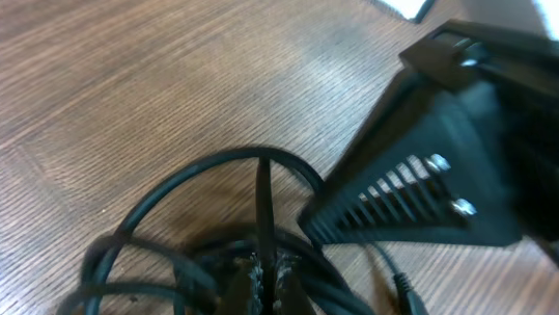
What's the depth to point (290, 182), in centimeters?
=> 22.7 cm
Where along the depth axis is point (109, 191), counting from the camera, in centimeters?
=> 18.1 cm
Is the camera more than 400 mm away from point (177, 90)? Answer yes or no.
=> no
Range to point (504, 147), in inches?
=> 4.1 in
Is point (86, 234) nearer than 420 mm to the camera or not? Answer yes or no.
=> yes
